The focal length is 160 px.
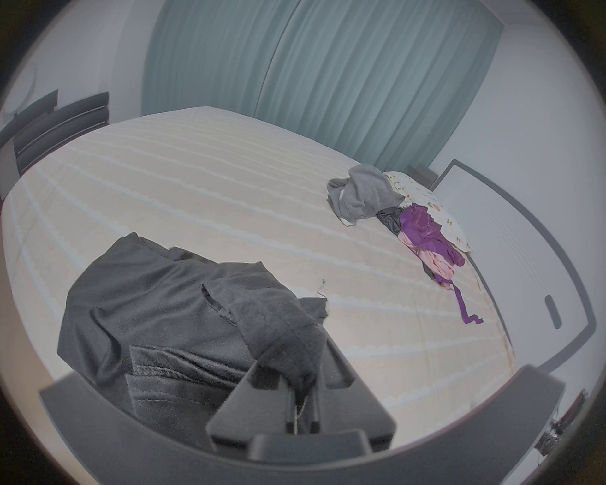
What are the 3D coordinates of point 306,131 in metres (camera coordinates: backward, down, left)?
(-1.289, -0.993, -0.039)

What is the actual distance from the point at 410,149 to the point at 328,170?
4.126ft

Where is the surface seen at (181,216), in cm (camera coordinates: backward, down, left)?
(-23.2, -4.3, 19.8)

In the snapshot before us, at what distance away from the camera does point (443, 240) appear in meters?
0.420

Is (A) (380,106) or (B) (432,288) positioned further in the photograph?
(A) (380,106)

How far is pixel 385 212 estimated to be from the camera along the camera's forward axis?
49.5 centimetres

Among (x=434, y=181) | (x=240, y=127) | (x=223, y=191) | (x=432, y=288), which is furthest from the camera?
(x=434, y=181)

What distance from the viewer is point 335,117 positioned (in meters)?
1.176

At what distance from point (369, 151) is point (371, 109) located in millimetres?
380

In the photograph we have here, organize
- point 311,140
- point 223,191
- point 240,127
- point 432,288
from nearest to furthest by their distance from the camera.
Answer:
1. point 223,191
2. point 432,288
3. point 240,127
4. point 311,140

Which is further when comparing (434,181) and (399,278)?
(434,181)

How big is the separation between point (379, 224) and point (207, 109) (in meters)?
1.338

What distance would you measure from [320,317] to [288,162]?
20.46 inches

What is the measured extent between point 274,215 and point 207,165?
0.234m

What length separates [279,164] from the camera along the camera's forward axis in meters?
0.506

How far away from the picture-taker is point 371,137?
1.238 m

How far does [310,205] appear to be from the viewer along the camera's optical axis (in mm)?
393

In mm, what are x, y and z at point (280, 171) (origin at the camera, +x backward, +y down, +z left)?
(-464, -211, 66)

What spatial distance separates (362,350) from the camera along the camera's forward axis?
0.194m

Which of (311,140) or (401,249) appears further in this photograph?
(311,140)

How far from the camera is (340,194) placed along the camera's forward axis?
41.3 centimetres

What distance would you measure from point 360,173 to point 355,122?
1.152 meters

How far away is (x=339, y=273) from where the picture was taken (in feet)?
0.909
